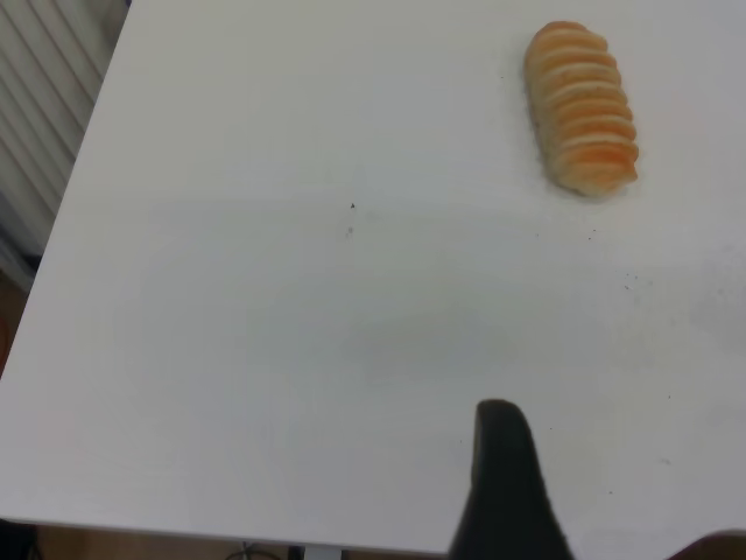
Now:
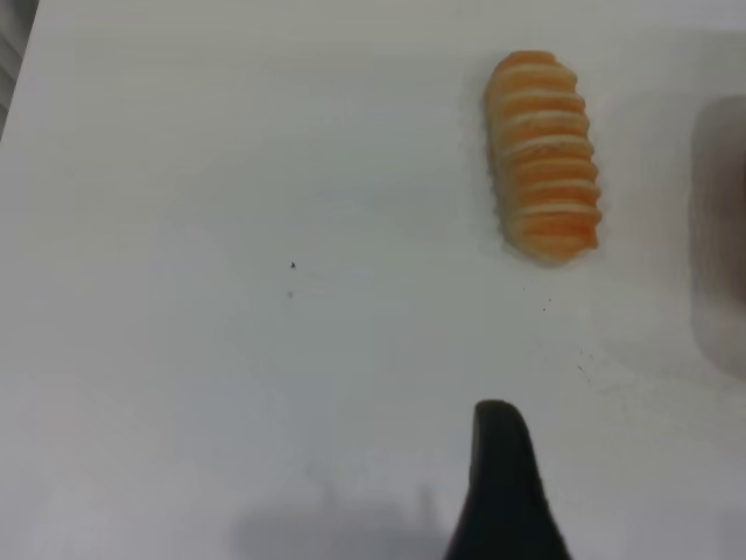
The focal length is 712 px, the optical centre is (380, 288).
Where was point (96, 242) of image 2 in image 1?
[175, 190]
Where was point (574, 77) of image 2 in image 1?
[605, 42]
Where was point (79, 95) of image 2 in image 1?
[163, 76]
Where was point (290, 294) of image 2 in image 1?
[351, 230]
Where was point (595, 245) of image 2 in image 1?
[635, 177]
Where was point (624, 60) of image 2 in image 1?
[648, 36]
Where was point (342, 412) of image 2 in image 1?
[401, 328]
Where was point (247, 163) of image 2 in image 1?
[310, 126]
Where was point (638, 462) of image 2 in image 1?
[690, 369]
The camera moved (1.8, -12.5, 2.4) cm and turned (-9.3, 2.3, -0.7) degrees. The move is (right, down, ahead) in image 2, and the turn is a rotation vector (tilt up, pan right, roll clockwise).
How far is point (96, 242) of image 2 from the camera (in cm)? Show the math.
In image 1: (175, 190)
Lens distortion: small
With the camera's turn undone = (175, 190) rotated by (9.3, -2.3, 0.7) degrees = (137, 64)
Shift in y = 64 - 242 = -178 px
Pixels from centre = 64 - 288 = -224 px
Depth = (focal length * move down - pixels from centre * move ahead) / shift = (712 * (-12.5) - (-224) * 2.4) / (-178) = (-8900 - (-537.6)) / (-178) = -8362.4 / (-178) = 47.0 cm
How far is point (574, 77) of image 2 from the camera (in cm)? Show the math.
In image 1: (605, 42)
Lens distortion: small
With the camera's turn undone = (605, 42) rotated by (9.3, -2.3, 0.7) degrees = (593, -89)
Shift in y = -89 - 77 = -166 px
Pixels from centre = -89 - 288 = -377 px
Depth = (focal length * move down - pixels from centre * move ahead) / shift = (712 * (-12.5) - (-377) * 2.4) / (-166) = (-8900 - (-904.8)) / (-166) = -7995.2 / (-166) = 48.2 cm
